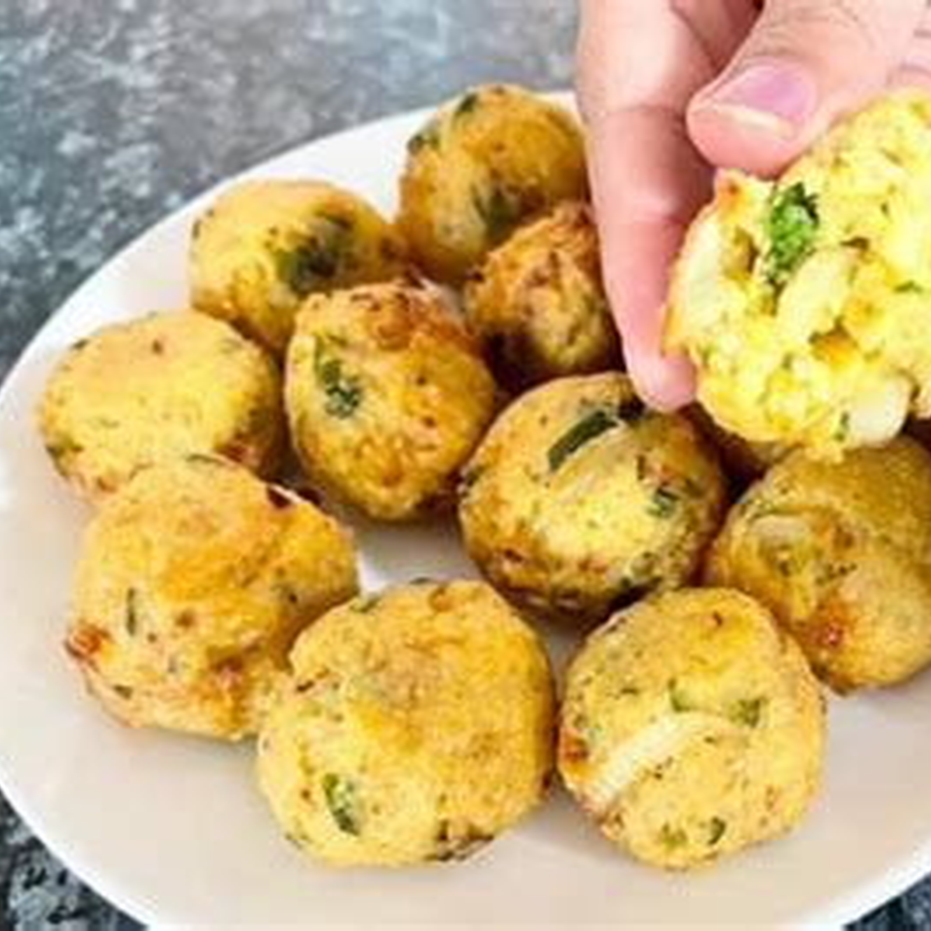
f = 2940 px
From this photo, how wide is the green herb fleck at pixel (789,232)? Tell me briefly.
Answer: Measured across, the green herb fleck at pixel (789,232) comes to 0.7 centimeters.
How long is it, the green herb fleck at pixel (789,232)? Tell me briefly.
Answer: At full length, the green herb fleck at pixel (789,232) measures close to 1.3 centimeters.
